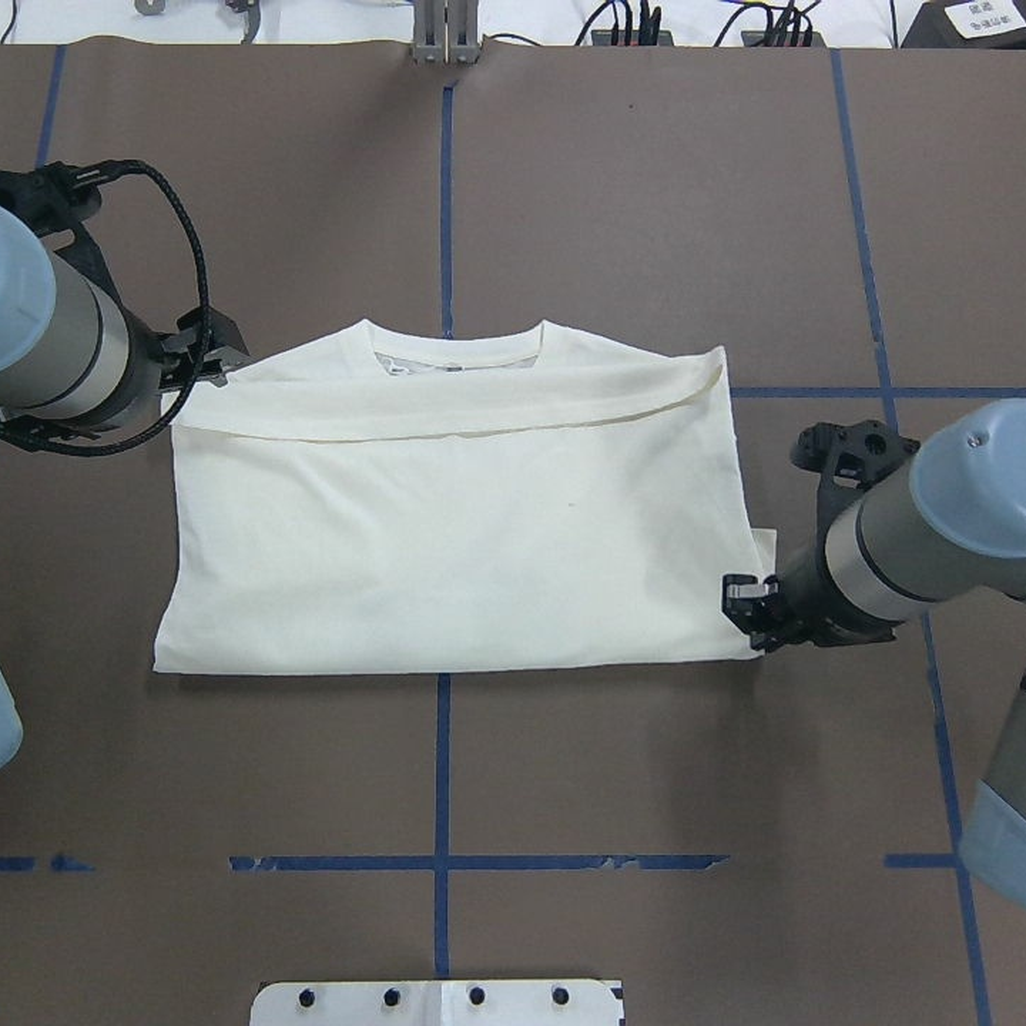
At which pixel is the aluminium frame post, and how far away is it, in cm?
(446, 32), 99.2 cm
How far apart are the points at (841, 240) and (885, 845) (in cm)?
55.9
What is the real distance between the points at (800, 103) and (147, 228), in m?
0.668
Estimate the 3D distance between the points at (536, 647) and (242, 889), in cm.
28.8
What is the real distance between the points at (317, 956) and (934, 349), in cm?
74.8
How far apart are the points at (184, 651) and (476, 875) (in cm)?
28.5
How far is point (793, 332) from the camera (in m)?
0.929
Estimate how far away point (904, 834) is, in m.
0.765
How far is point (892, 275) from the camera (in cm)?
94.3
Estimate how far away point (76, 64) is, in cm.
102.3
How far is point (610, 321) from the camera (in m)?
0.927
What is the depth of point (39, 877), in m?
0.751
